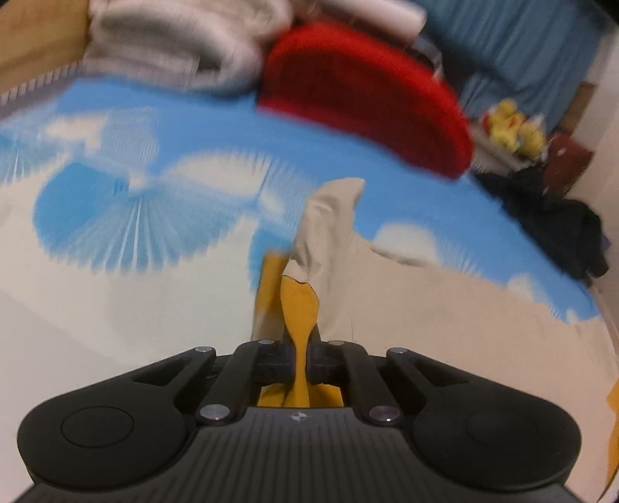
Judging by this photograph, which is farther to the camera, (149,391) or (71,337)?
(71,337)

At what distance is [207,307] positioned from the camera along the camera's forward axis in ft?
0.805

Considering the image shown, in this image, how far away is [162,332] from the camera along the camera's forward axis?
213 millimetres

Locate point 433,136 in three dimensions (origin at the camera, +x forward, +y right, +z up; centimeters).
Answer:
(60.3, 32.3, 30.3)

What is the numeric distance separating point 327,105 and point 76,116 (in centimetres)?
55.2

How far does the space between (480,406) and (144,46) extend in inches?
33.36

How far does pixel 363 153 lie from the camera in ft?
2.035

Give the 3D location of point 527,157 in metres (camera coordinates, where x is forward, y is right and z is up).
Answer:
(1.086, 1.184, 0.538)

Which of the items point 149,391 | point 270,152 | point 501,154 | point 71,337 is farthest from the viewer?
point 501,154

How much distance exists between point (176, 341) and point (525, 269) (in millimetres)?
741

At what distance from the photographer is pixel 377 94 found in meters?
0.553

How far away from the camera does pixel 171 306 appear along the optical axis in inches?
9.13

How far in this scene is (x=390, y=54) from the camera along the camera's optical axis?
1.739 feet

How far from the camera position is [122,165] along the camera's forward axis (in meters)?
0.332

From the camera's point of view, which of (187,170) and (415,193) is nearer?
(187,170)

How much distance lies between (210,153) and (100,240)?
24.0cm

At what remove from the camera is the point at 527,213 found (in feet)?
2.624

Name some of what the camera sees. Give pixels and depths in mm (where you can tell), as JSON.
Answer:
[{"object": "blue-and-white cloud bedsheet", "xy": [128, 217], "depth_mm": 278}, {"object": "red cushion", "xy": [368, 105], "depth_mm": 581}, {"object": "yellow-and-beige garment", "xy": [333, 248]}]
